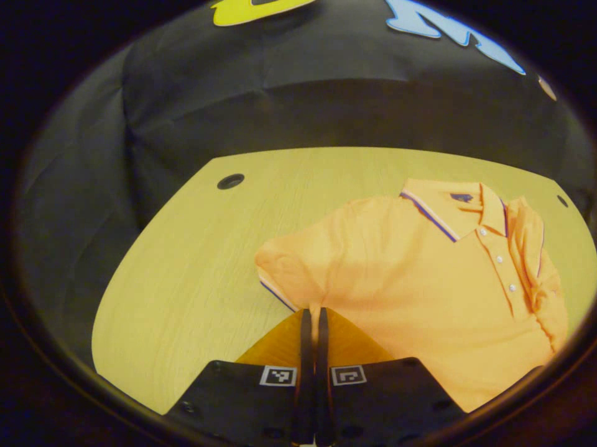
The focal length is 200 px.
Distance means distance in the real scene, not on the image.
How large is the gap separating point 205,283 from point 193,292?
23 millimetres

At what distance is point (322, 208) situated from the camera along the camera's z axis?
28.0 centimetres

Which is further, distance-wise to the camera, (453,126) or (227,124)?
(227,124)

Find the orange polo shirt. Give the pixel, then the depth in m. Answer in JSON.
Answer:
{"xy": [413, 292], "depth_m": 0.150}

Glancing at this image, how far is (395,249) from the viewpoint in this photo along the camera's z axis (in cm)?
18.5

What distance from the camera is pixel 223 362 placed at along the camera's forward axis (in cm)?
6.6

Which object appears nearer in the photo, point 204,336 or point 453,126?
point 204,336

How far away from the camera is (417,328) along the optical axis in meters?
0.122

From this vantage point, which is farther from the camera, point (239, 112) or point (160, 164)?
point (160, 164)

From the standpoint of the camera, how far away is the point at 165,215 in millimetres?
357

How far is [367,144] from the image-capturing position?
1.314 ft

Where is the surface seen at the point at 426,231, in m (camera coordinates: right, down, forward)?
(0.150, 0.010, 0.199)

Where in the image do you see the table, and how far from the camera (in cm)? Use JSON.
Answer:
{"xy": [195, 261], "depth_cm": 24.9}

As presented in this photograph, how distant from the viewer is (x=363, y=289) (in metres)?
0.163

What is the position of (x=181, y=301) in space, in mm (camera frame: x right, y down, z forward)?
(-152, 111, 204)

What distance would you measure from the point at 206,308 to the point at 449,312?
10.04 inches

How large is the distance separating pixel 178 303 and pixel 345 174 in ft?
1.124

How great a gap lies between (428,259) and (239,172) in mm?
388

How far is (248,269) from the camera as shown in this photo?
227 millimetres
